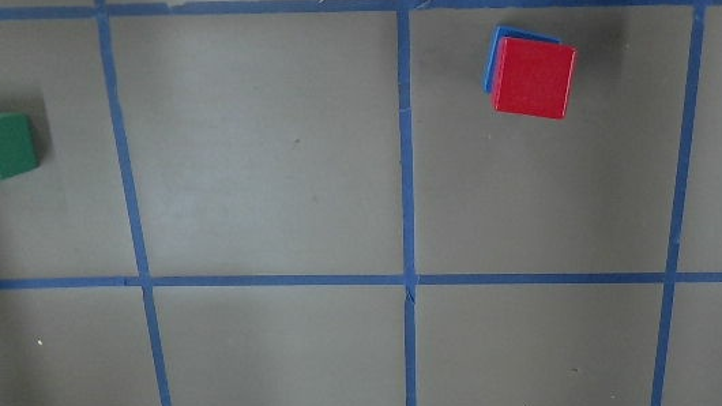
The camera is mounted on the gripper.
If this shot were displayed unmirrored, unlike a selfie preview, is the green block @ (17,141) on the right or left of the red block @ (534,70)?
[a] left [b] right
a
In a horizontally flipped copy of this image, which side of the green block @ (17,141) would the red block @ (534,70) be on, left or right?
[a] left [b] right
a
